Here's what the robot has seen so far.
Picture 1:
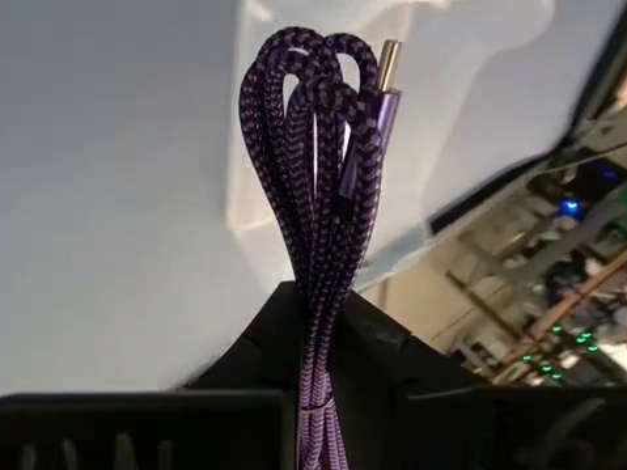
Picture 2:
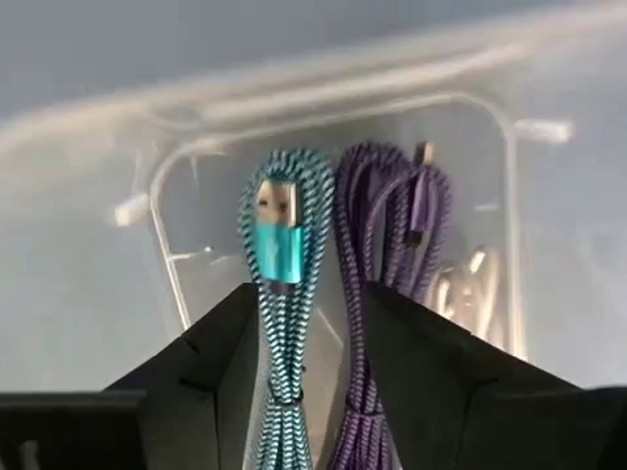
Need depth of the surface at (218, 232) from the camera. around 14.0 centimeters
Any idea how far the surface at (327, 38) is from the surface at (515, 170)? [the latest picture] around 7.6 centimeters
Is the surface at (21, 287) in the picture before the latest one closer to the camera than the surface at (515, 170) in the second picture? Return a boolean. false
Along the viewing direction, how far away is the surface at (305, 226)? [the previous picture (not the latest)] around 9.0 centimeters
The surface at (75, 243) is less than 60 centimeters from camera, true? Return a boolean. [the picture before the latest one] true
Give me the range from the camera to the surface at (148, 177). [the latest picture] around 13.2 centimeters
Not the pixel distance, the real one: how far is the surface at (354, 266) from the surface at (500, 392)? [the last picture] around 7.5 centimeters
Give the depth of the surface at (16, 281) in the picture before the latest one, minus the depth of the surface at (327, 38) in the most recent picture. 9.7 centimeters
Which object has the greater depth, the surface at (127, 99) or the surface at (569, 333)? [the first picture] the surface at (569, 333)
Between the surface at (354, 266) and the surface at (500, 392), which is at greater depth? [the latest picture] the surface at (354, 266)
